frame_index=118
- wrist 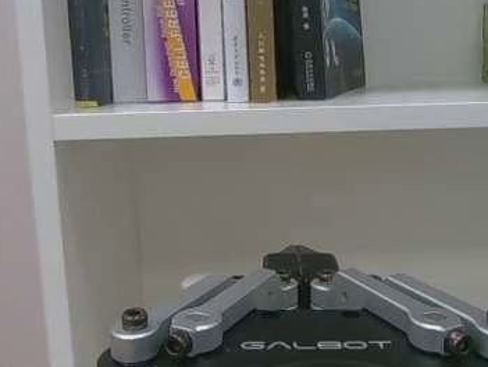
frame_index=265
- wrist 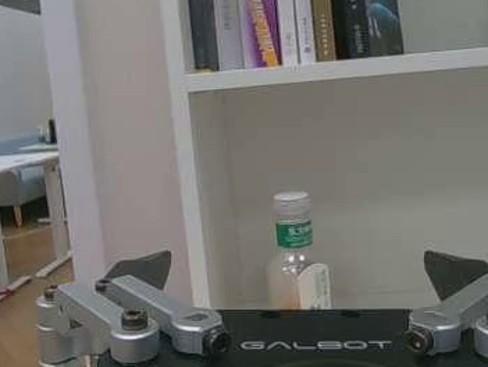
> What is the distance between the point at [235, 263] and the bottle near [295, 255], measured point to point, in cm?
About 21.3 centimeters, straight-line.
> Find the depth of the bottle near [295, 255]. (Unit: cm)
Roughly 61.4 centimeters from the viewpoint.
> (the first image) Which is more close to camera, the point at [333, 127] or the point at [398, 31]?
The point at [333, 127], by the look of it.
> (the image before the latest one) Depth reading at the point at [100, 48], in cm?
Depth: 44.0 centimeters.
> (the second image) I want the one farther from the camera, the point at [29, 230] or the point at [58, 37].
It would be the point at [29, 230].
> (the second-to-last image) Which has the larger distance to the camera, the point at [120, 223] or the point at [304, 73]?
The more distant is the point at [120, 223].
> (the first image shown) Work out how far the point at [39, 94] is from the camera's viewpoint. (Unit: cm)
I'd estimate 37.9 centimeters.
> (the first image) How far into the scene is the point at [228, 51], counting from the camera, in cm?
That's 42.3 centimeters.
